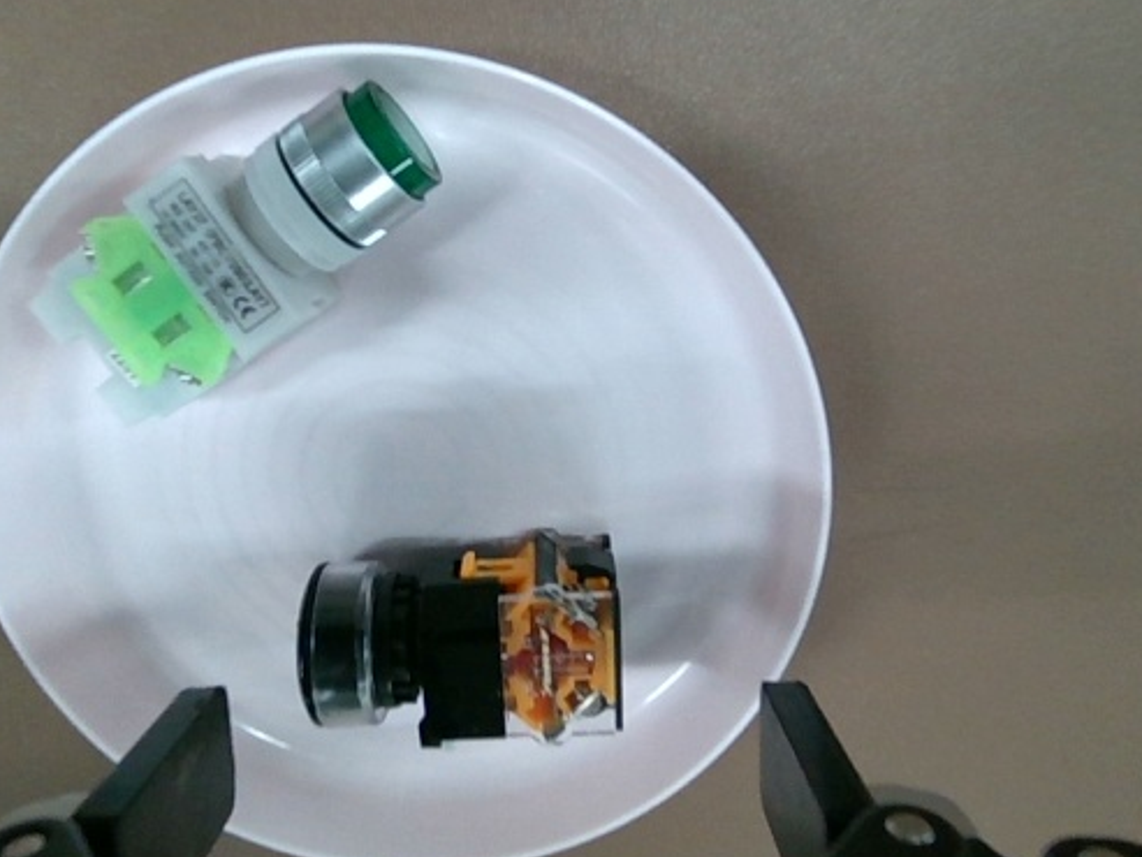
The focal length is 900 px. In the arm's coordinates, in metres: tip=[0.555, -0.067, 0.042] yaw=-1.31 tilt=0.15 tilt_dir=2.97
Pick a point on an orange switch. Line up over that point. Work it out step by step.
Orange switch: at (464, 638)
Spot straight below the gripper: (506, 640)
Offset right in the picture ≈ -0.009 m
Offset up in the picture ≈ 0.000 m
Picture right, in the arm's axes = (cos(yaw), sin(yaw)) = (cos(-1.31), sin(-1.31)) = (0.258, -0.966)
Picture up, in the arm's axes = (-sin(yaw), cos(yaw)) = (0.966, 0.258)
Move = offset right × picture right + offset up × picture up = -0.009 × (0.258, -0.966) + 0.000 × (0.966, 0.258) = (-0.002, 0.009) m
Goal = tip + move = (0.555, -0.067) + (-0.002, 0.009) = (0.553, -0.058) m
Distance to move = √((-0.002)² + 0.009²) = 0.009 m
Already lined up (within 0.02 m)? 0.009 < 0.02, so yes
